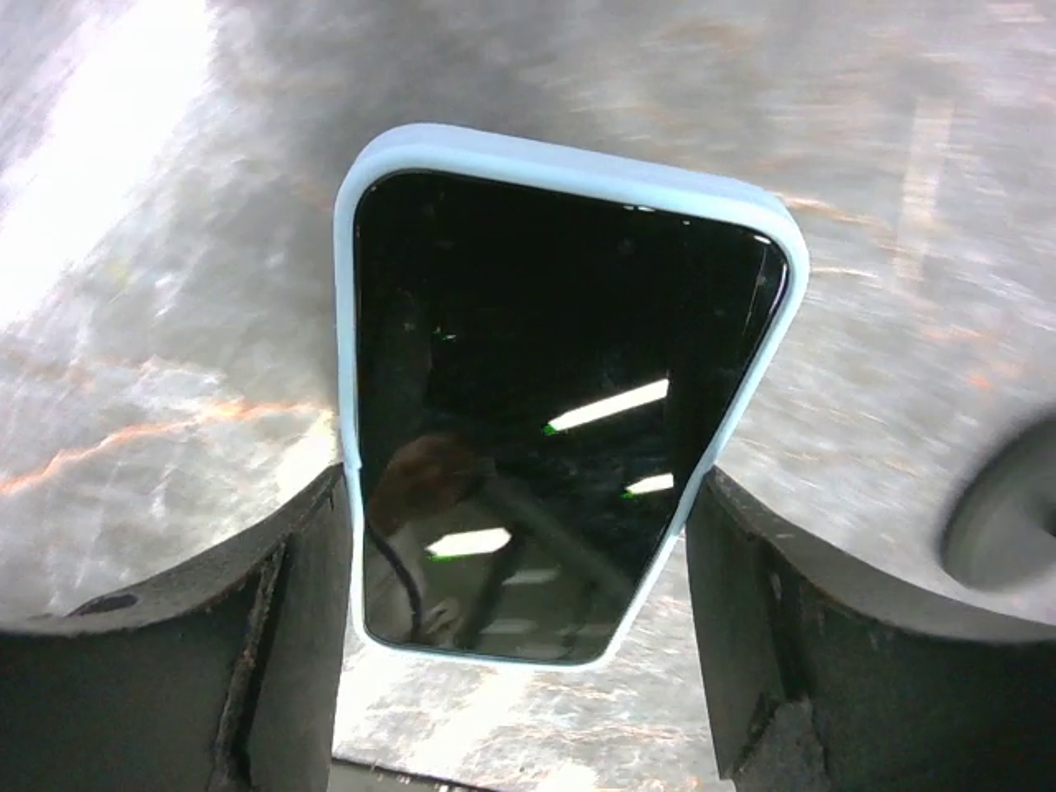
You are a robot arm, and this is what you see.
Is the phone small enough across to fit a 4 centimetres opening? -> no
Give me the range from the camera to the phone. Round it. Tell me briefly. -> 12 centimetres, roughly.
